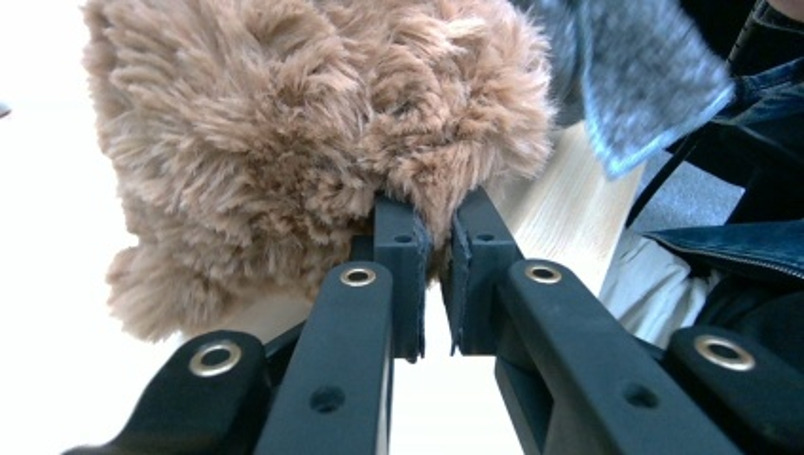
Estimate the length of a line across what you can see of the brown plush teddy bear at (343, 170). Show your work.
Physical size ≈ 10.6 cm
Edges: (116, 170), (537, 170)
Size in pixels = 537 - 116 = 421 px
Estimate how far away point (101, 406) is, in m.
0.147
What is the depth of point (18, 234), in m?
0.173
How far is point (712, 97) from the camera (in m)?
0.141
